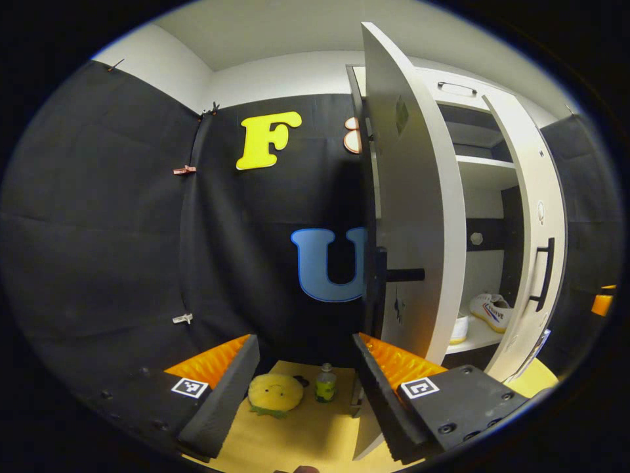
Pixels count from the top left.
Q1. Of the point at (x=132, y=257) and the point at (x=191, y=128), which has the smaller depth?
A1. the point at (x=132, y=257)

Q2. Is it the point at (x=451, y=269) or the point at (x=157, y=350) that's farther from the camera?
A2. the point at (x=157, y=350)

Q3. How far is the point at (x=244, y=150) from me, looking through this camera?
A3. 31.6 in

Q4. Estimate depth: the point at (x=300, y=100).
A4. 30.9 in

